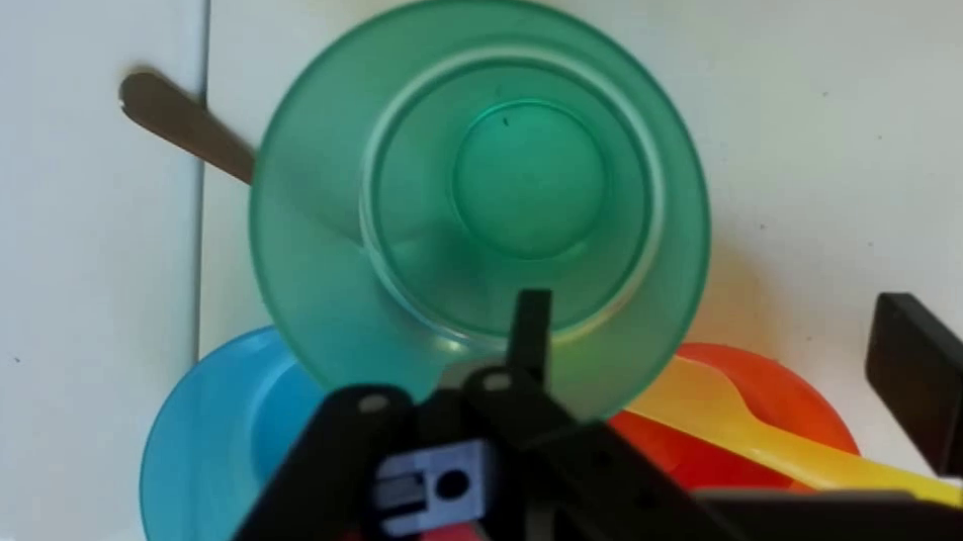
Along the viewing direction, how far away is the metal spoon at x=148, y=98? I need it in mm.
That's 273 mm.

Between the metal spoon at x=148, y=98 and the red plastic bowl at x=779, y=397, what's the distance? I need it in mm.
Roughly 248 mm.

